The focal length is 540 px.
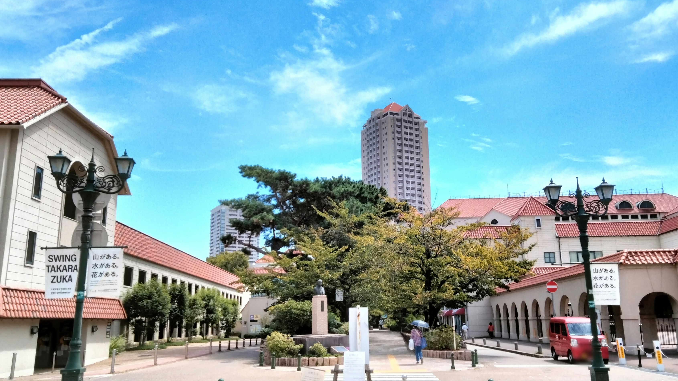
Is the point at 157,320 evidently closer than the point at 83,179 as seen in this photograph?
No

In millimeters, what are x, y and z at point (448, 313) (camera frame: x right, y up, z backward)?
(12633, -14230, -61833)

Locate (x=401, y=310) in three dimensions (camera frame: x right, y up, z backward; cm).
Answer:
(373, -717, -3222)

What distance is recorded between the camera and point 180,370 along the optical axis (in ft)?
76.1

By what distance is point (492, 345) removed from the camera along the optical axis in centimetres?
3778

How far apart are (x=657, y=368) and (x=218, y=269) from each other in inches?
1985

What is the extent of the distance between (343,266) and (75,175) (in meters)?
22.9

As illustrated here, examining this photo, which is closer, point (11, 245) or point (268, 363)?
point (11, 245)

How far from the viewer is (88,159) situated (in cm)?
2722

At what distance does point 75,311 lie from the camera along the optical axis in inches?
444

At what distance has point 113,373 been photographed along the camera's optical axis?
71.4 feet

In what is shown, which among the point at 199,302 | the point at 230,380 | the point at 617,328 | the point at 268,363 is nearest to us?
the point at 230,380

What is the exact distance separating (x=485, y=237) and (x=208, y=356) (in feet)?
57.0

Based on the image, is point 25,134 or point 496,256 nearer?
point 25,134

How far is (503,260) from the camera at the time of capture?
29496 millimetres

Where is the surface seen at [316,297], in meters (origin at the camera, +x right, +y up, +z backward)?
(-1.07, -5.21, -26.20)

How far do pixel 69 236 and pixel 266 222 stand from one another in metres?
18.4

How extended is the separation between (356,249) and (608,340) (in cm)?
1556

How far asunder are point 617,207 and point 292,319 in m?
49.2

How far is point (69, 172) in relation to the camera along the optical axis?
2586 centimetres

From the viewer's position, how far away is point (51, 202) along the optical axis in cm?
2418

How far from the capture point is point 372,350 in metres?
33.1

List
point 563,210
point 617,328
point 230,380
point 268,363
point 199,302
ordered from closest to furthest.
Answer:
point 563,210 < point 230,380 < point 268,363 < point 617,328 < point 199,302
